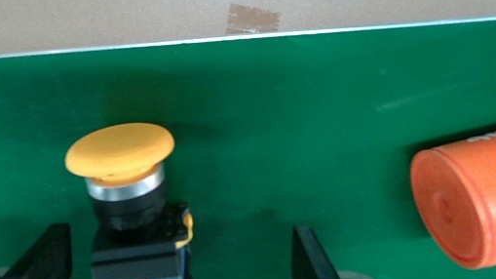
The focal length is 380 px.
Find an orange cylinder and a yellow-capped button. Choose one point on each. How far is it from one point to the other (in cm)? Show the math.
Orange cylinder: pixel (471, 205), depth ≈ 13.5 cm
Yellow-capped button: pixel (121, 156), depth ≈ 14.0 cm
Offset across the image ≈ 12.8 cm
Depth offset = 14.0 − 13.5 = 0.5 cm
Straight-line distance = √(offset across the image² + depth offset²) = √(12.8² + 0.5²) = 12.8 cm
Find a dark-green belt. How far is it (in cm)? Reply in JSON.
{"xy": [305, 117], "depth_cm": 15.5}
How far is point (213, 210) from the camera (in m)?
0.161
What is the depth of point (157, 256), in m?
0.138
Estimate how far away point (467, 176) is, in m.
0.137
